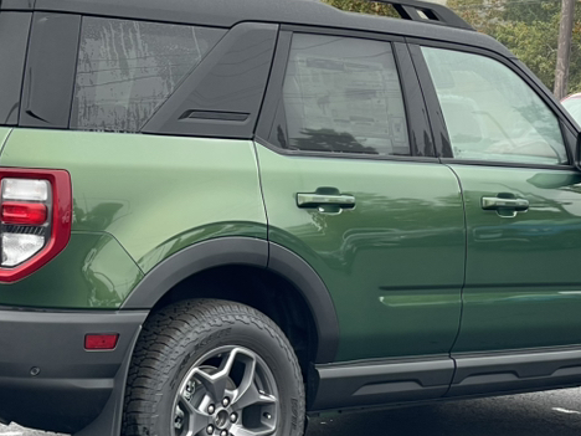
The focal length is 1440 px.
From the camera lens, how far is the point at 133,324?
4.98 m

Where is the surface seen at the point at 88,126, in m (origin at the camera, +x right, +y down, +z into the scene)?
(-0.70, -0.32, 5.01)

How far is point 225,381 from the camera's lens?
5305mm

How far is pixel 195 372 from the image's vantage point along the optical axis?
525cm

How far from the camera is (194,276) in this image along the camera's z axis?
17.7ft

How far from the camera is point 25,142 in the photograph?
4855mm

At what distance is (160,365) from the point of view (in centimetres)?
508

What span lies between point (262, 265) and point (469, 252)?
3.67ft

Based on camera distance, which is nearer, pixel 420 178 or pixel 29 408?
pixel 29 408

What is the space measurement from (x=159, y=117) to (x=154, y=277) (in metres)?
0.59

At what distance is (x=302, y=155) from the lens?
559 centimetres

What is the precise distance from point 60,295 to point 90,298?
0.10m

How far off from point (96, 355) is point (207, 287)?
0.75 meters

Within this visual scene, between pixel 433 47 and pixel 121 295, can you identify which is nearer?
pixel 121 295

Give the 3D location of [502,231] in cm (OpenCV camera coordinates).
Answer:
(91, 6, 619)

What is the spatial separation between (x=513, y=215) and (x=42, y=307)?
229cm

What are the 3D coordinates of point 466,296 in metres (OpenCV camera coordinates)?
(0.74, 0.33, 6.08)

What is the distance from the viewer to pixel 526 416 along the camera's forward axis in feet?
26.1

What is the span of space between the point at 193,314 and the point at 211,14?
114 centimetres

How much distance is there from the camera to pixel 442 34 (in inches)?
247
